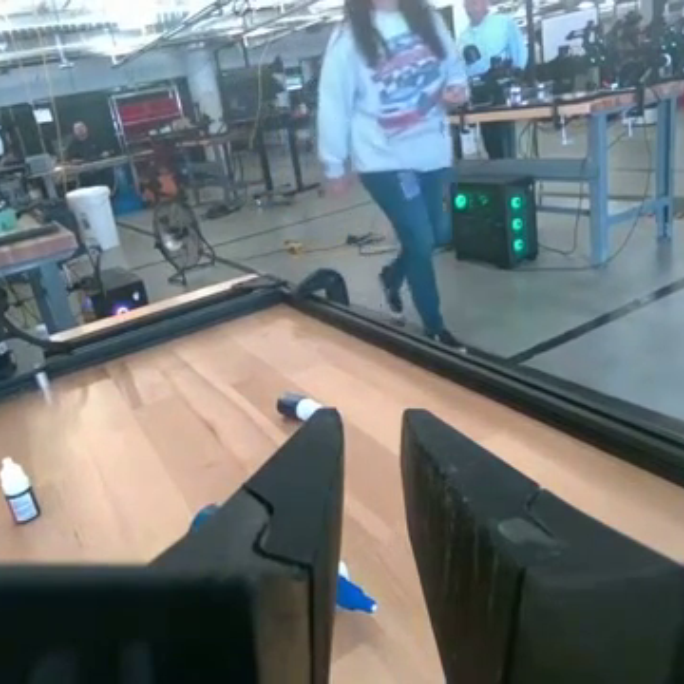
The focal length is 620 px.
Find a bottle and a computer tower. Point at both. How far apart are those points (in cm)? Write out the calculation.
Bottle: pixel (14, 481), depth: about 44.2 cm
Computer tower: pixel (493, 196), depth: about 335.9 cm
Gap in the image plane: about 147.0 cm
Depth gap = 335.9 - 44.2 = 291.7 cm
Straight-line distance = sqrt(gap in the image plane^2 + depth gap^2) = sqrt(147.0^2 + 291.7^2) = 326.6 cm
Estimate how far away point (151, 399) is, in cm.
60.8
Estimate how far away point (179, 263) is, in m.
3.937
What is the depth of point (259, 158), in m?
4.412
